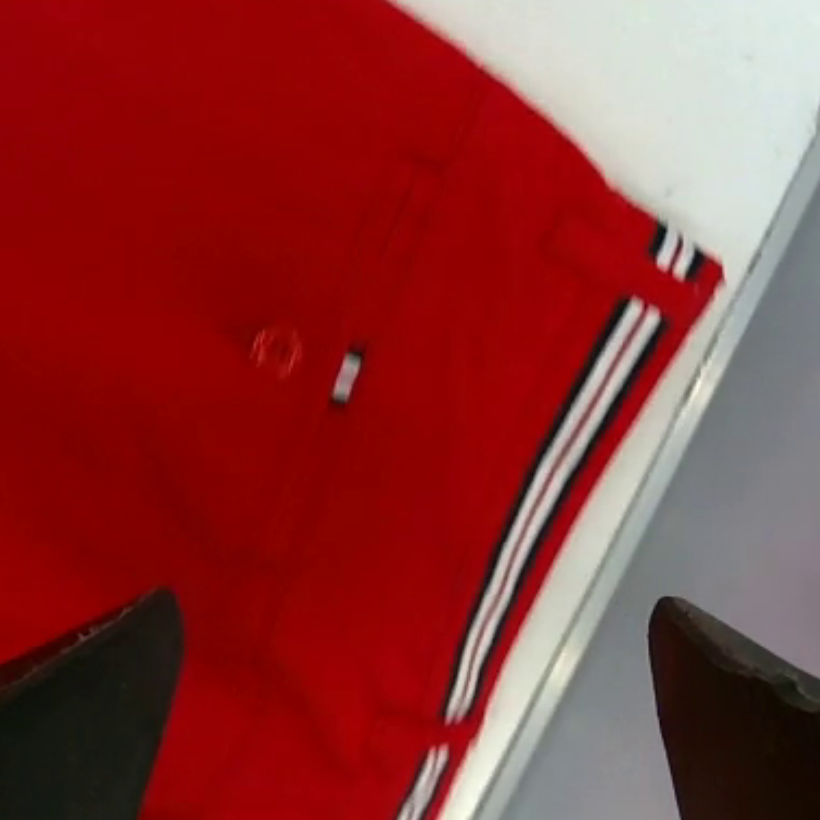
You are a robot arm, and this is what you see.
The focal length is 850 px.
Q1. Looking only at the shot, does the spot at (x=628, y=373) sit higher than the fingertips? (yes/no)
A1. yes

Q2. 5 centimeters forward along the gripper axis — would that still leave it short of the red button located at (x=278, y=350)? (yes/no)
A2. yes

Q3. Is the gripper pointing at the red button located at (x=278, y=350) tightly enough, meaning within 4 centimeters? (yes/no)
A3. no

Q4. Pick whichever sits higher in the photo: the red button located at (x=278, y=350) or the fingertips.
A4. the red button located at (x=278, y=350)

